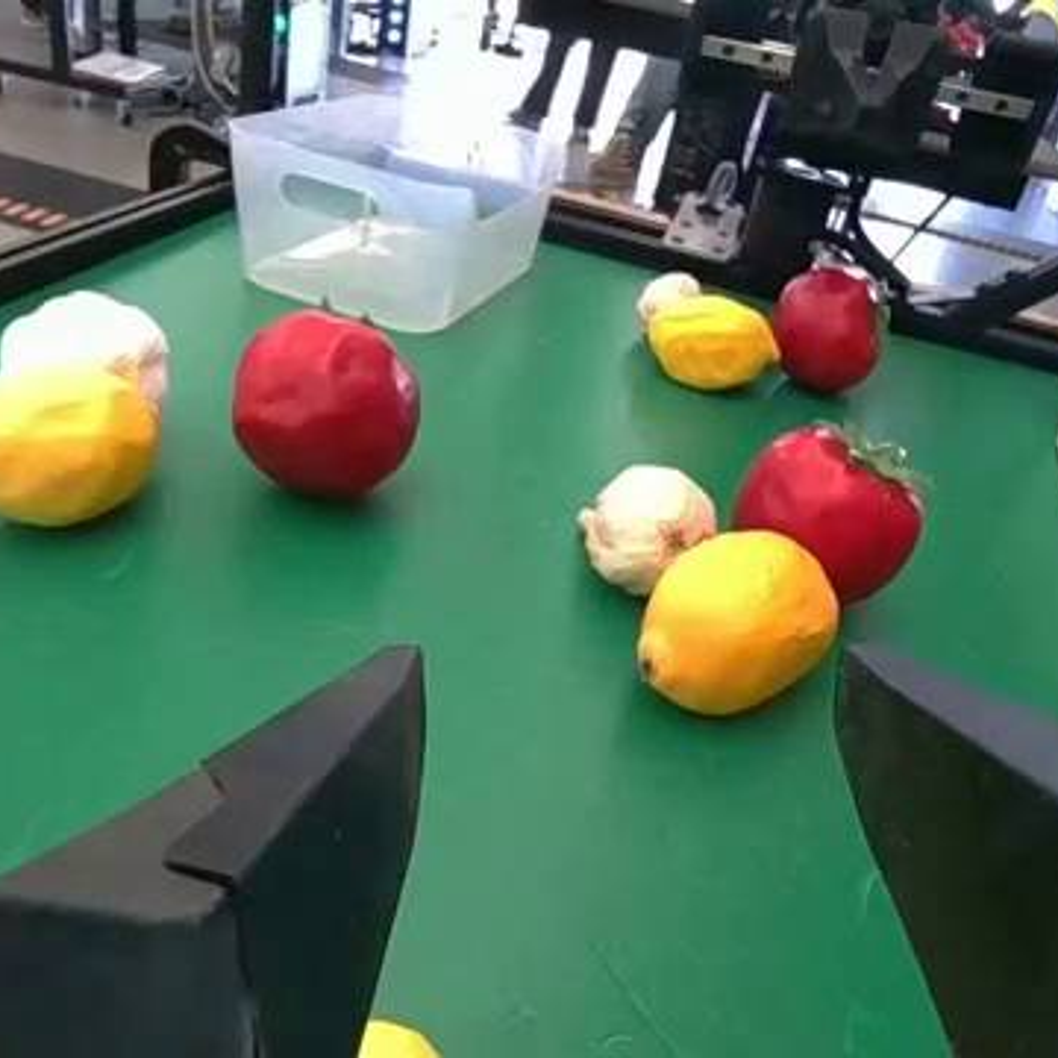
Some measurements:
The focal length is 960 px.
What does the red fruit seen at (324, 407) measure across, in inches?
Around 2.6 inches across.
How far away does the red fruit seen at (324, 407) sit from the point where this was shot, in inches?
Somewhere near 13.0 inches.
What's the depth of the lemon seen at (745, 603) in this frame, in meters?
Roughly 0.288 meters from the viewpoint.
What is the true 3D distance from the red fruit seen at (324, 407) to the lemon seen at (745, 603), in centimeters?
I get 15.7 centimeters.
